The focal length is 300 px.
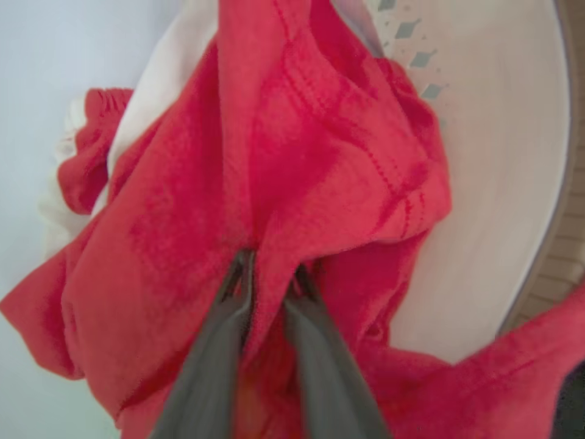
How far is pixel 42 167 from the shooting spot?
121mm

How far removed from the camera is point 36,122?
0.391 ft

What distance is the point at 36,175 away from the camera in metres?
0.12

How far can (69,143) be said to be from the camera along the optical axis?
4.90 inches

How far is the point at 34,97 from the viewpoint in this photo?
0.12 meters

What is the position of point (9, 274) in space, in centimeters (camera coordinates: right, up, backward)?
(-12.7, -2.5, -11.6)

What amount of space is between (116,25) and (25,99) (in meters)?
0.05

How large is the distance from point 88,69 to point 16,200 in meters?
0.07

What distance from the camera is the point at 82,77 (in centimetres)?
12.6

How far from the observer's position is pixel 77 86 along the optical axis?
12.5 cm

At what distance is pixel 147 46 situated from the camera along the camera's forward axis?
0.438 feet

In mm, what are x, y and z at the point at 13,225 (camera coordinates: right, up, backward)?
(-123, -2, -116)

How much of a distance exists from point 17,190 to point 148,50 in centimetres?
8.7

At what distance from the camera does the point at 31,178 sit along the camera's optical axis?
0.12 meters

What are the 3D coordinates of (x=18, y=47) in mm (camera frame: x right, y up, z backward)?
(-119, 75, -115)
